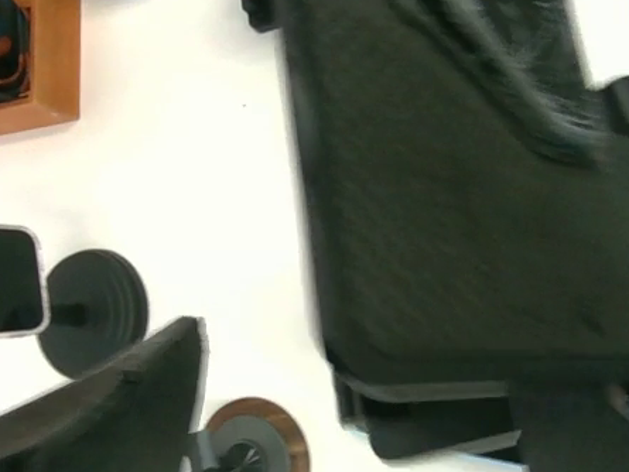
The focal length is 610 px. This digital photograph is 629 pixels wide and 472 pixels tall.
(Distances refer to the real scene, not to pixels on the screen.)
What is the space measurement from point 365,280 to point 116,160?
0.513 meters

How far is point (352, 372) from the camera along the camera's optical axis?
2.46 inches

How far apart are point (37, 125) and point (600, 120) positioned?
0.570 m

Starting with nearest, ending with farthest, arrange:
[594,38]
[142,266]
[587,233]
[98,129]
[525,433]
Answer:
[587,233] → [525,433] → [594,38] → [142,266] → [98,129]

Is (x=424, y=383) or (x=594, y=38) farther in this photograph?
(x=594, y=38)

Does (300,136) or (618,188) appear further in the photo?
(618,188)

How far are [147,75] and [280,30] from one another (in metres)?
0.490

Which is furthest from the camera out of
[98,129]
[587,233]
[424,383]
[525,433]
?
[98,129]

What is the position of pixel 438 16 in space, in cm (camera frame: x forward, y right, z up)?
(9.1, 1.9, 3.3)

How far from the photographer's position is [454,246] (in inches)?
3.01

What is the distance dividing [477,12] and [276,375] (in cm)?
39.7

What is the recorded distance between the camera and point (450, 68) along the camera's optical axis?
9.0cm

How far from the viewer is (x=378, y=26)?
0.283 feet

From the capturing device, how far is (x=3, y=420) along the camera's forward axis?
0.090 m

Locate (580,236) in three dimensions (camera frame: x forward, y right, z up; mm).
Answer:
(91, 41, 0)

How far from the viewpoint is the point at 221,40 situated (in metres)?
0.511

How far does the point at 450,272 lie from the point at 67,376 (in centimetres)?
51.7

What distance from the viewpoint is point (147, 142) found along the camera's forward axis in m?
0.533

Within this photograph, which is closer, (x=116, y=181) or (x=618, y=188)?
(x=618, y=188)

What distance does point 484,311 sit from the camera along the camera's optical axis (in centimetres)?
7.5

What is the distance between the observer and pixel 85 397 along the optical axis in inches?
3.79

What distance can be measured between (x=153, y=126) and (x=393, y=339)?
1.635 feet

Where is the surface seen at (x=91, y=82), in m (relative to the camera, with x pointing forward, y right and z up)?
(0.567, -0.199, 0.137)
